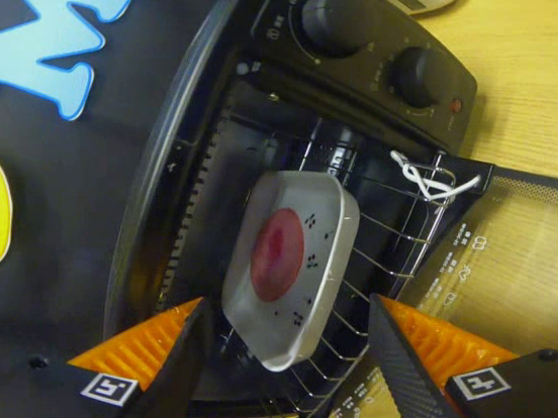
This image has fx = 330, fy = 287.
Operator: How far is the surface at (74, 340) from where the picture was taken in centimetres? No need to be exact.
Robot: 59 cm
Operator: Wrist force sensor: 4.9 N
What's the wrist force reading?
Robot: The wrist force sensor reads 4.9 N.
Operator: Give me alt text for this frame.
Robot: Wrist view of a gripper over an open toaster oven with a white tray on its rack.
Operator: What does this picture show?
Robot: A gripper with orange fingers is over an open black toaster oven that has a white tray with a reddish oval in it on the wire rack.
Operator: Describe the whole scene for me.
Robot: A black toaster oven with its glass door open sits by a light wood-look surface, seen from above at a tilt. A pale tray with a reddish oval and small dark marks rests on the wire rack, and a white tie is looped around the rack's edge. Two gripper fingers with orange ribbed pads and black-and-white markers come in from the bottom.
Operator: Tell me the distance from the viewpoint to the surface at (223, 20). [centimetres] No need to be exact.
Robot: 11 cm
